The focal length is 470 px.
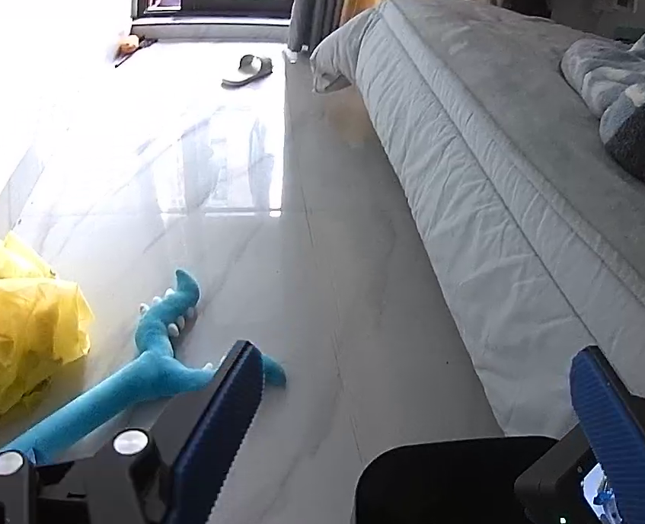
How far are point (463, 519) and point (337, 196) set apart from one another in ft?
2.530

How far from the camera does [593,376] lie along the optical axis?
0.313 ft

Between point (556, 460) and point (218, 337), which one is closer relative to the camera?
point (556, 460)

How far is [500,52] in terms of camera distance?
682mm

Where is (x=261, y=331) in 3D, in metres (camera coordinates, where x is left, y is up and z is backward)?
(0.106, -0.119, -0.797)

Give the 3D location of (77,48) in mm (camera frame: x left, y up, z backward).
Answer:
(809, 634, -1225)

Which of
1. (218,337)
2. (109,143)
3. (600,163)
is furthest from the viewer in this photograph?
(109,143)

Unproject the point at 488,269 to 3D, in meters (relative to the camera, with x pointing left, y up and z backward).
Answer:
(-0.187, -0.010, -0.509)

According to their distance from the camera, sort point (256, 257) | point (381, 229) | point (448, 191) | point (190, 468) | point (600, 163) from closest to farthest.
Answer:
point (190, 468) < point (600, 163) < point (448, 191) < point (256, 257) < point (381, 229)

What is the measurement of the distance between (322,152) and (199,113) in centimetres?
41.4

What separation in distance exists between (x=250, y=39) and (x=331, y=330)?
153.9cm

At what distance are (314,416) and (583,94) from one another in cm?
62.1

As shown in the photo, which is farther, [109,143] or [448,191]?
[109,143]

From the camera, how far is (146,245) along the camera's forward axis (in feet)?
3.008

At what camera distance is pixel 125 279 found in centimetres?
84.5

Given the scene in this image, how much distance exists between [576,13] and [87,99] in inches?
84.91

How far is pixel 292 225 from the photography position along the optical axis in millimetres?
1009

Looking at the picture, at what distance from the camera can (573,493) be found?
6.56 inches

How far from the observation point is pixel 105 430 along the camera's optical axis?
2.040 feet

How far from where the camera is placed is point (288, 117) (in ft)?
4.469

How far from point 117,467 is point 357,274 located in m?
0.852

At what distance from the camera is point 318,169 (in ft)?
3.853

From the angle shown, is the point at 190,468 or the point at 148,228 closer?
the point at 190,468
